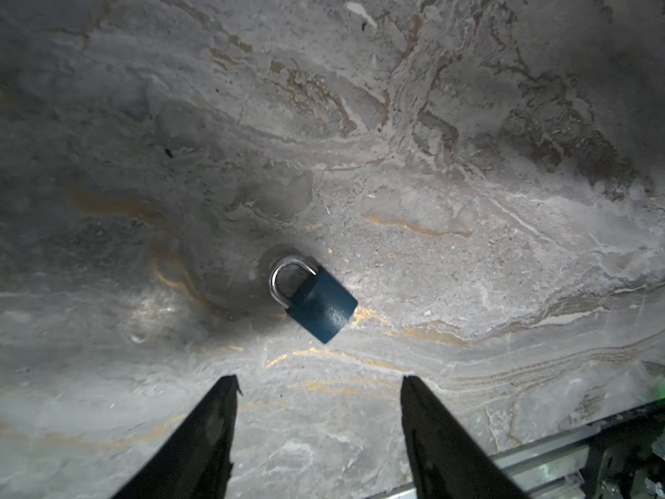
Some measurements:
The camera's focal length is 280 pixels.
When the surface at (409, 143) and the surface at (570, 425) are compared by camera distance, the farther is the surface at (570, 425).
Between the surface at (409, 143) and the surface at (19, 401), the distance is 19 cm.
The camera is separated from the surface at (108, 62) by 9 cm.
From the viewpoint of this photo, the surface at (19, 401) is 10 cm away.
